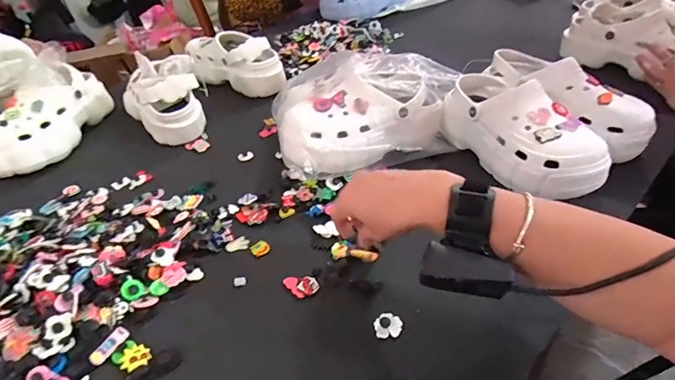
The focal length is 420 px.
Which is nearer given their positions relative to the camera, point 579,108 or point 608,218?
point 608,218

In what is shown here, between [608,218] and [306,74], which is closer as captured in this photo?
[608,218]

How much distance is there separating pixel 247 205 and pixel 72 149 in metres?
0.40

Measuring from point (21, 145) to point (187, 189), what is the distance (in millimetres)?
300

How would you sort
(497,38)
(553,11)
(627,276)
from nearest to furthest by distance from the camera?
(627,276) < (553,11) < (497,38)

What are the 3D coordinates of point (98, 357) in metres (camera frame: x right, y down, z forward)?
(-0.246, 0.173, 0.432)

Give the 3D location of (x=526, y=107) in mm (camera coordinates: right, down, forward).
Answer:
(247, -108, 546)

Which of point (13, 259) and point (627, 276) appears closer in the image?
point (627, 276)

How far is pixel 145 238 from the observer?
1.780 ft

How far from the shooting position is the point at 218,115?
79.1 centimetres

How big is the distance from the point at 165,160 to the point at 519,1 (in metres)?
1.07

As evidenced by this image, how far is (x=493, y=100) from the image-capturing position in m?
0.57

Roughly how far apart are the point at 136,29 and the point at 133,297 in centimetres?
223.5

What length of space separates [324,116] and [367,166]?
0.323 feet

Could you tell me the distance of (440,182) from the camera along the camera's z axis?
0.36 m

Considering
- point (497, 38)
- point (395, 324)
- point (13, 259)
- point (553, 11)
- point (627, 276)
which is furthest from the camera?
point (497, 38)

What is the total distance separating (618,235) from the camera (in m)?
0.33

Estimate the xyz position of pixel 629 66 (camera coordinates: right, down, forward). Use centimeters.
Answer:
(52.1, -22.1, 74.9)

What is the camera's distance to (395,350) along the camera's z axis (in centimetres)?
46.6

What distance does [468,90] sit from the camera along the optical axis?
2.185 feet

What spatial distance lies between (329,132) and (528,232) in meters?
0.32

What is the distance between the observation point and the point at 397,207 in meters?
0.38

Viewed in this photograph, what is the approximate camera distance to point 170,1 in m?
2.27
